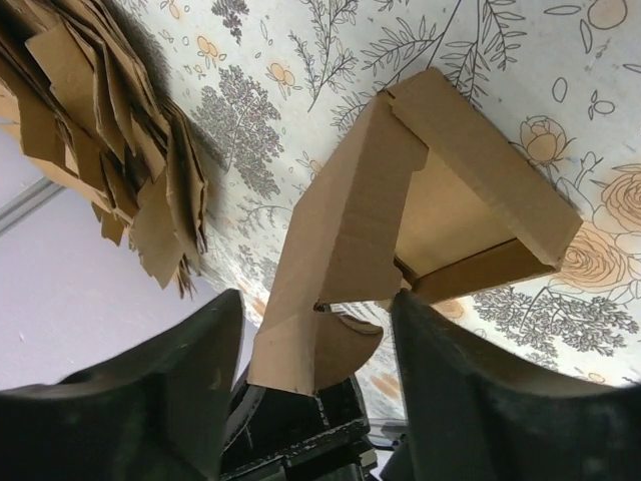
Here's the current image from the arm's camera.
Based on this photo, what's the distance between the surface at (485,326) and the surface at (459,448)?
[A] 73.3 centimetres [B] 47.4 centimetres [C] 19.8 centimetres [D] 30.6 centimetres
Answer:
C
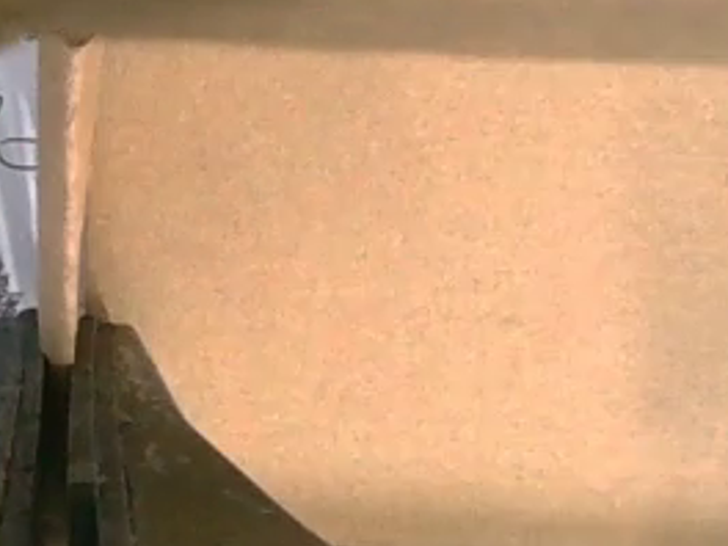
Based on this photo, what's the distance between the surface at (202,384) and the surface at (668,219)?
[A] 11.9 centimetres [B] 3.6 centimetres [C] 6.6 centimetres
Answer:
C
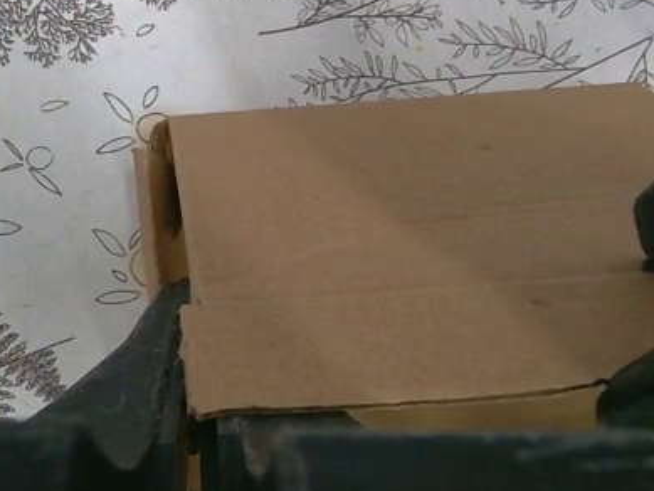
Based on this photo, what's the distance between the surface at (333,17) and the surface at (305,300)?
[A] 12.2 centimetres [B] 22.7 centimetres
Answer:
A
